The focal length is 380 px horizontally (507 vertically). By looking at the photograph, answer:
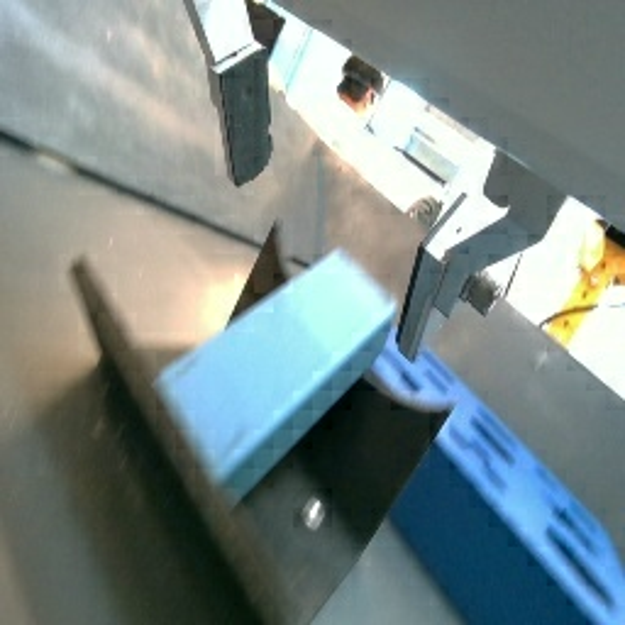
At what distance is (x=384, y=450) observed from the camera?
0.179m

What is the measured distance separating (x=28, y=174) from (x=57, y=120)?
57 mm

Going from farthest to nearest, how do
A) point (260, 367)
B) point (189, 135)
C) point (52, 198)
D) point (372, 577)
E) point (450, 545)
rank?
1. point (189, 135)
2. point (52, 198)
3. point (450, 545)
4. point (372, 577)
5. point (260, 367)

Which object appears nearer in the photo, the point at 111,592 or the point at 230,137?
the point at 111,592

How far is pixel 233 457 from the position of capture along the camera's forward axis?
124 mm

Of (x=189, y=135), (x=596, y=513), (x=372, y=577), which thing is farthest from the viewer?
(x=596, y=513)

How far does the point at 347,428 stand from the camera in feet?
0.617

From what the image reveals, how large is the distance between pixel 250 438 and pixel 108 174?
0.899 ft

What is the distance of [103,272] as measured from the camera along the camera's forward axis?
0.225m

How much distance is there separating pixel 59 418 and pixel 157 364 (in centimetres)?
4.9

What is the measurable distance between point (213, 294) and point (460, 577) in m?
0.222

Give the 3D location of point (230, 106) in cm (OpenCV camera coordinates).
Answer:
(-3.1, -6.4, 15.6)

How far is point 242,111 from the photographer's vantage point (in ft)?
0.528

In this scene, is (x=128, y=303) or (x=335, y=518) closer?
(x=335, y=518)

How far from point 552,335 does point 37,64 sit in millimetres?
663

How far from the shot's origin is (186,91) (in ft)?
1.372

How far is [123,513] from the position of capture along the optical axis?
0.127 meters

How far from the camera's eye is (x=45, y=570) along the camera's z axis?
10.2cm

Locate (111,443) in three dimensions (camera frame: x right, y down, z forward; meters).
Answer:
(-0.073, 0.037, 0.143)

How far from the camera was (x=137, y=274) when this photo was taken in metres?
0.249

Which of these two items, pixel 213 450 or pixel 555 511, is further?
pixel 555 511

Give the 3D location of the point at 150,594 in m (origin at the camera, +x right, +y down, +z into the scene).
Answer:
(-0.047, 0.064, 0.114)

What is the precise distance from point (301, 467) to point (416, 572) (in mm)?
81
